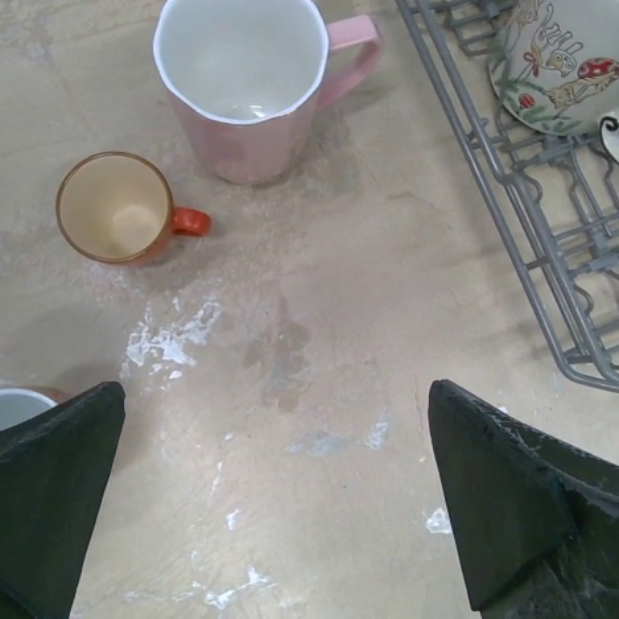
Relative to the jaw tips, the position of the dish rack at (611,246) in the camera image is higher.
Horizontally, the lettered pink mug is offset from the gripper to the left.
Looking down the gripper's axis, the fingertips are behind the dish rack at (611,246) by 194mm.
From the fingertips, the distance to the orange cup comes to 241mm.
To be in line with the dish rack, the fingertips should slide 229mm right.
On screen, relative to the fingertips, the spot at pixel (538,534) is lower.
